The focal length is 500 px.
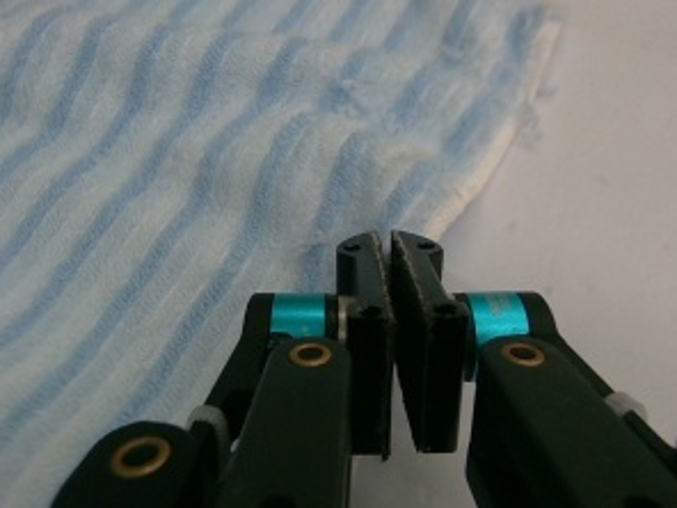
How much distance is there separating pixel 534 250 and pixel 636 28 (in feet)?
0.315

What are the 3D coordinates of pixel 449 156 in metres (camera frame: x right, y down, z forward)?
(0.031, -0.027, 0.141)

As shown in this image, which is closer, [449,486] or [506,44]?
[449,486]

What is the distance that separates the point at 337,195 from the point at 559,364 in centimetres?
8.1

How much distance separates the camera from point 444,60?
159mm

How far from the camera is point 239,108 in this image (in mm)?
152

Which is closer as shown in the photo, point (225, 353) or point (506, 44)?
point (225, 353)

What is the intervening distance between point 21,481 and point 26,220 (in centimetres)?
6.8

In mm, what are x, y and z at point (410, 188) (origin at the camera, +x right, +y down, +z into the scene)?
(20, -18, 135)

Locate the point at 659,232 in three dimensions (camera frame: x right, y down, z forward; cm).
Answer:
(8.2, -0.5, 12.6)

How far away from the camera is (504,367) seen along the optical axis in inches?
2.62

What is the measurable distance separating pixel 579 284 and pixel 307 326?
0.075 metres

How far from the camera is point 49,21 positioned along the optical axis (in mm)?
177

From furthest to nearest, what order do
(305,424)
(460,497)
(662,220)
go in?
(662,220), (460,497), (305,424)

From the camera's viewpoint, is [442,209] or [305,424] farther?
[442,209]

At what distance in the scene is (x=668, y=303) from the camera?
4.61 inches

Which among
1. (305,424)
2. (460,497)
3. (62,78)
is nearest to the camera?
(305,424)

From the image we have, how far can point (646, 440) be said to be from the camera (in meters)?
0.059

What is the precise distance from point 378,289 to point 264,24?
12.6 centimetres

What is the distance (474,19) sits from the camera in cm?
16.9

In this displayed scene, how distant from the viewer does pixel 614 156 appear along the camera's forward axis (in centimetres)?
13.8

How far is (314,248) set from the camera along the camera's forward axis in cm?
12.8

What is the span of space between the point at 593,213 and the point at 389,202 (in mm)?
53
